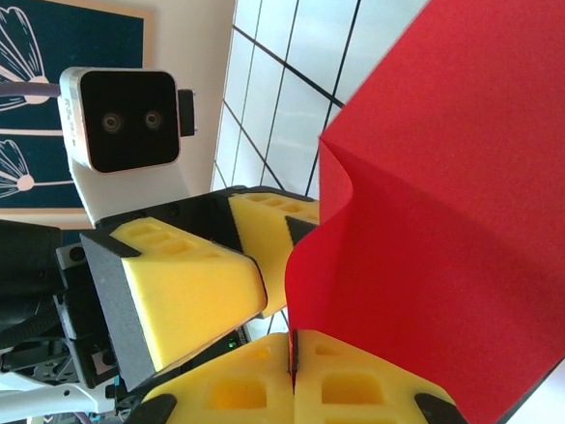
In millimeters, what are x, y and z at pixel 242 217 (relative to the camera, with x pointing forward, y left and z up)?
(167, 17, -3)

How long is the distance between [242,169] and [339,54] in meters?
0.236

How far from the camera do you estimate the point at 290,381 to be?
67 mm

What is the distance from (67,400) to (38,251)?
9.23 inches

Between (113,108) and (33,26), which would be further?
(33,26)

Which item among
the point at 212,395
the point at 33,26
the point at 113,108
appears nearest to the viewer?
the point at 212,395

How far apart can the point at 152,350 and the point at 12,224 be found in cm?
15.3

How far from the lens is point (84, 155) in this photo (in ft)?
0.504

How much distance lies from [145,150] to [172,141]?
1.4cm

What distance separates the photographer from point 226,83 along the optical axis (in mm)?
545

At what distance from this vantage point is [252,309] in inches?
4.26

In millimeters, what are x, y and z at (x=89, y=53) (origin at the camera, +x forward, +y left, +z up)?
(510, 259, 212)

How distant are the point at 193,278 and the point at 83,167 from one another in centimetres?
9.0

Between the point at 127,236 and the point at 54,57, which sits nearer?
the point at 127,236

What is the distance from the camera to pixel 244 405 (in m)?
0.072

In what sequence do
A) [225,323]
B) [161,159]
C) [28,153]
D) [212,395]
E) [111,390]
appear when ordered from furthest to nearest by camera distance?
[28,153], [111,390], [161,159], [225,323], [212,395]

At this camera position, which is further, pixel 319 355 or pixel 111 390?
pixel 111 390

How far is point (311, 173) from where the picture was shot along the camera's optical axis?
30.3cm

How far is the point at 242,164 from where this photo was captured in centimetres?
47.4

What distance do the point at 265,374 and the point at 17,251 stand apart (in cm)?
18.8

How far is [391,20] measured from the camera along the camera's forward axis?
0.696 feet

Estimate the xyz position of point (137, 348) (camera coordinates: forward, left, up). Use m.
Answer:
(0.118, 0.045, -0.042)

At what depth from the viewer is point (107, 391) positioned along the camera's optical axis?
37.4cm
